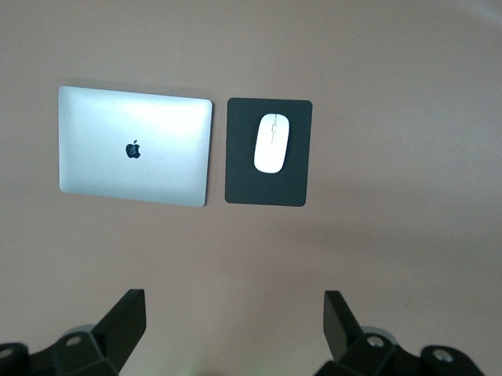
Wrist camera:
**Question:** Real dimensions only: which is smaller, the silver laptop or the white mouse?
**Answer:** white mouse

**Question:** If the robot picked up the white mouse, which horizontal direction would it need to carry it to reach the silver laptop?
**Answer:** left

